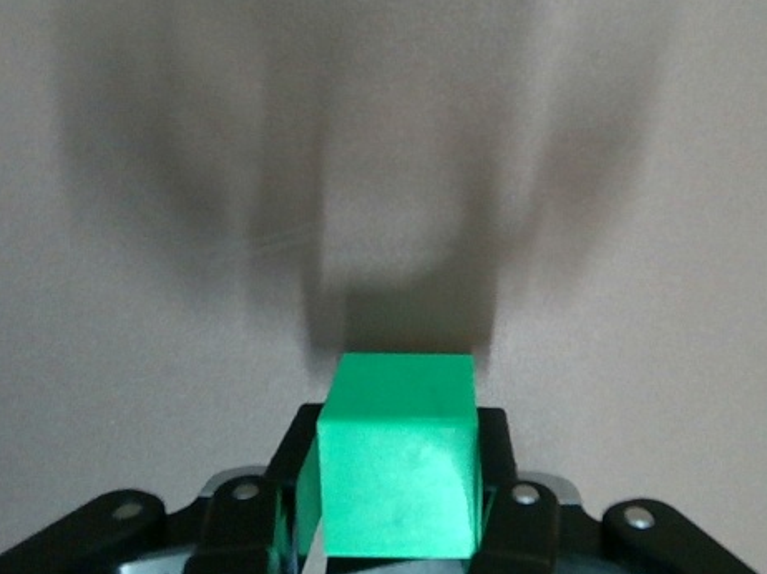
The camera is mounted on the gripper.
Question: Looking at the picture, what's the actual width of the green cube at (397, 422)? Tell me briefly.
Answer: Around 1.3 in, I'd say.

